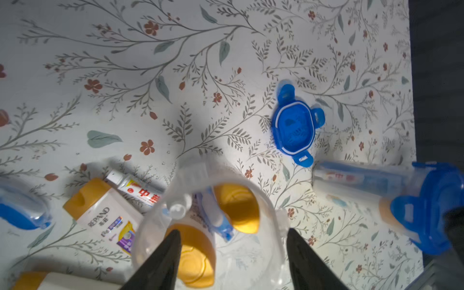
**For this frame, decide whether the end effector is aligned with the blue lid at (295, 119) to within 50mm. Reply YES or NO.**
NO

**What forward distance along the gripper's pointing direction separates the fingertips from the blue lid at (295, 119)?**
199mm

